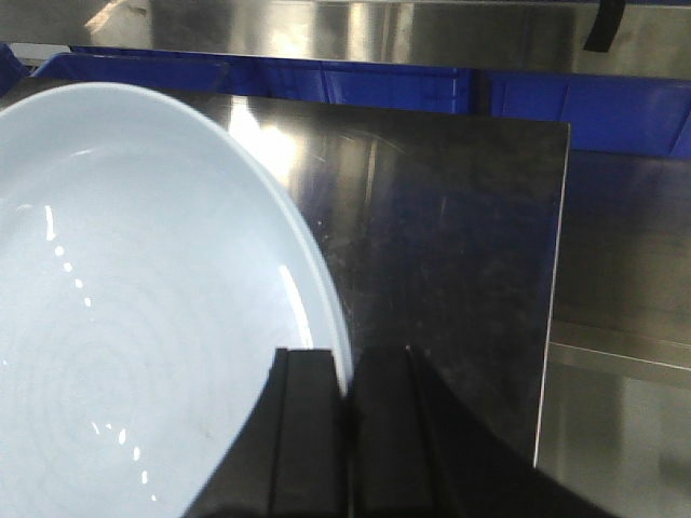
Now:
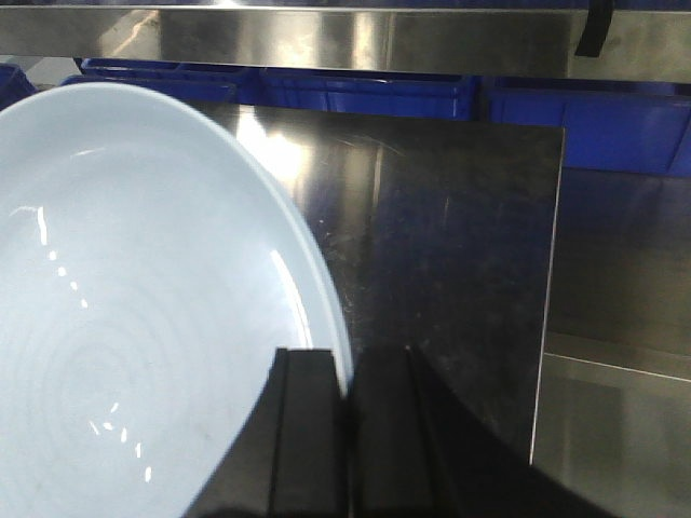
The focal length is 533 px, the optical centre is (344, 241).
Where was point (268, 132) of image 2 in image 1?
[262, 124]
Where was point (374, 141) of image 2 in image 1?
[372, 136]
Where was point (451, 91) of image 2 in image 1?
[451, 70]
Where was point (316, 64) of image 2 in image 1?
[313, 54]
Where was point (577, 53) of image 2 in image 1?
[585, 48]
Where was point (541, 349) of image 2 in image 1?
[544, 358]
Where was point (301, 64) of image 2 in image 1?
[297, 54]
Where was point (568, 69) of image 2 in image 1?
[574, 64]
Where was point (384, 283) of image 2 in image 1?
[384, 289]
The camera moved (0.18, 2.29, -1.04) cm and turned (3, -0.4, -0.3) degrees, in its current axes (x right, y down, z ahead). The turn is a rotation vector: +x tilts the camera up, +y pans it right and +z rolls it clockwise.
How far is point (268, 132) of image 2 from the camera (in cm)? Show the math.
Match in image 1: (262, 124)
Lens distortion: small
Corrected for the turn = (262, 124) rotated by (-3, 0.4, 0.3) degrees = (267, 153)
Parallax in y = 153 - 132 = 21 px
Pixels from centre = 153 - 241 = -88 px
Depth = (focal length * move down - pixels from centre * move ahead) / parallax = (533 * 2.29 - (-88) * (-1.04)) / 21 = (1220.57 - 91.52) / 21 = 1129.05 / 21 = 53.8 cm
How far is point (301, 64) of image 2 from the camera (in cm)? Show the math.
Match in image 1: (297, 54)
Lens distortion: small
Corrected for the turn = (297, 54) rotated by (-3, 0.4, 0.3) degrees = (302, 85)
Parallax in y = 85 - 64 = 21 px
Pixels from centre = 85 - 241 = -156 px
Depth = (focal length * move down - pixels from centre * move ahead) / parallax = (533 * 2.29 - (-156) * (-1.04)) / 21 = (1220.57 - 162.24) / 21 = 1058.33 / 21 = 50.4 cm
